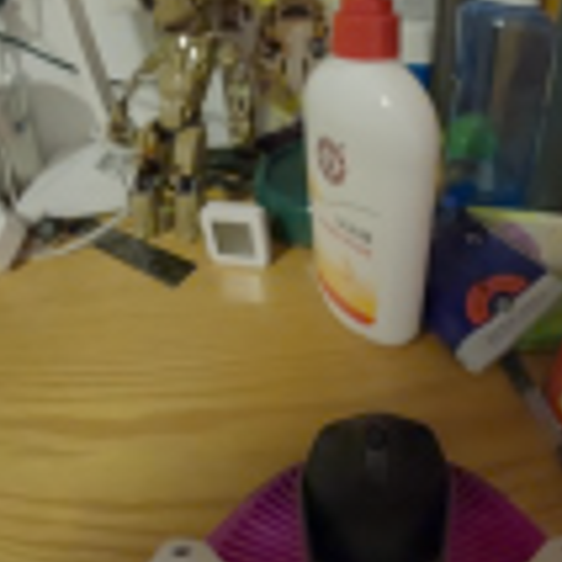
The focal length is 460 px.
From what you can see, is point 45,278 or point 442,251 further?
point 45,278

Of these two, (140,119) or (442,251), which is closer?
(442,251)

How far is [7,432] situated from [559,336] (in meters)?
0.334

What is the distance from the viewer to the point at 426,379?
23.3 centimetres

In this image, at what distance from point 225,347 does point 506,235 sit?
0.193m

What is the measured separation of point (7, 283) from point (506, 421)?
15.19 inches

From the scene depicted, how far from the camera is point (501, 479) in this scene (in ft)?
0.602

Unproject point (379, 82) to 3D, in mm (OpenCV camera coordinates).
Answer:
(36, -78, 167)

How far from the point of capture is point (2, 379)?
27.1 cm

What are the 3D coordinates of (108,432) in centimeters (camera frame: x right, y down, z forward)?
(-9.8, 8.1, 23.4)

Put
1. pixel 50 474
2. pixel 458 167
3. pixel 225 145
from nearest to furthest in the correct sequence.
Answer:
pixel 50 474 → pixel 458 167 → pixel 225 145

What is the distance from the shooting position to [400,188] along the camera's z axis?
0.600 feet

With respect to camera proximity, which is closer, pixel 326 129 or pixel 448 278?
pixel 326 129

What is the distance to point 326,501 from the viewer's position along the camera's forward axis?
4.92 inches

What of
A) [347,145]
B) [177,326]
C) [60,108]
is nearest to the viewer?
[347,145]

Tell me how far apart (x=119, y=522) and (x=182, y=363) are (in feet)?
0.331

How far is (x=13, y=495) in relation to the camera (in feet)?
0.678

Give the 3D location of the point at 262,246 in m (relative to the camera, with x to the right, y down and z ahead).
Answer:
(-0.013, -0.023, 0.306)

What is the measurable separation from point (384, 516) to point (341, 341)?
147mm

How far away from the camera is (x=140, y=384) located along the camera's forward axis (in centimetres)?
25.7

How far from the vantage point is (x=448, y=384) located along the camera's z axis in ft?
0.750

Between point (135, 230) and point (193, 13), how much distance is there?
0.578 feet

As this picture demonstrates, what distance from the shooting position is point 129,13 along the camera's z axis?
0.395 meters
